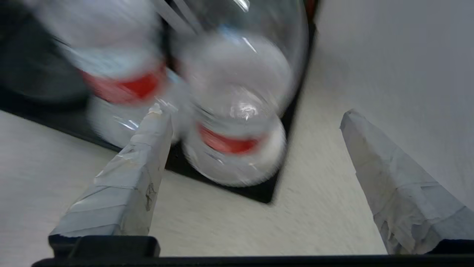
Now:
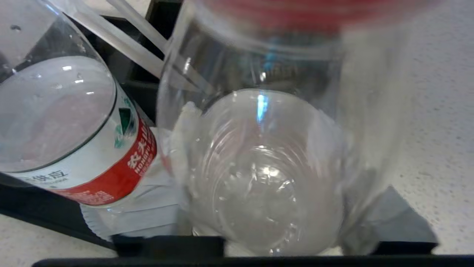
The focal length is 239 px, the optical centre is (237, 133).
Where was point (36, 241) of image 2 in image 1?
[59, 139]
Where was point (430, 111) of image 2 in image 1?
[372, 90]
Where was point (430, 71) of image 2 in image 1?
[377, 62]
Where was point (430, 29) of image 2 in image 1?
[382, 32]
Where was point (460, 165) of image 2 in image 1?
[384, 129]
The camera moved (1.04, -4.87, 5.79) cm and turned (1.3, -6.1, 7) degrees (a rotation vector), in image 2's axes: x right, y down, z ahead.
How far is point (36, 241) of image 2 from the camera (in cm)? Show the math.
Match in image 1: (59, 139)
Lens distortion: small
Without the rotation = (59, 139) rotated by (-1.3, 6.1, -7) degrees = (98, 163)
Disparity in y = 163 - 241 = -78 px
Pixels from centre = 163 - 133 = 30 px
Depth = (focal length × move down - pixels from centre × move ahead) / disparity = (239 × (-4.87) - 30 × 5.79) / (-78) = (-1163.93 - 173.7) / (-78) = -1337.63 / (-78) = 17.1 cm
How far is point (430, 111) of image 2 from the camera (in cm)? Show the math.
Match in image 1: (372, 90)
Lens distortion: small
Without the rotation = (372, 90) rotated by (-1.3, 6.1, -7) degrees = (400, 74)
Disparity in y = 74 - 111 = -37 px
Pixels from centre = 74 - 133 = -59 px
Depth = (focal length × move down - pixels from centre × move ahead) / disparity = (239 × (-4.87) - (-59) × 5.79) / (-37) = (-1163.93 - (-341.61)) / (-37) = -822.32 / (-37) = 22.2 cm
